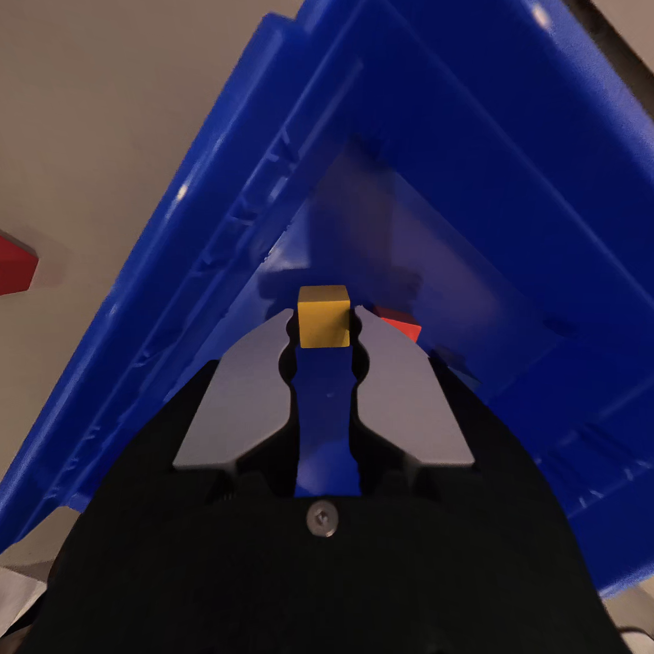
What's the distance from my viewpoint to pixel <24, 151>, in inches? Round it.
Depth: 6 in.
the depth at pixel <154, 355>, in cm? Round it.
12 cm or so.
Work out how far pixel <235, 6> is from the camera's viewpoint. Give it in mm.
132 mm.
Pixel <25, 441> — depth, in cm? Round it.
9 cm, roughly.
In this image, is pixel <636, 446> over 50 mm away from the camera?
yes
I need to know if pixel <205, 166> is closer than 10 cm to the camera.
yes
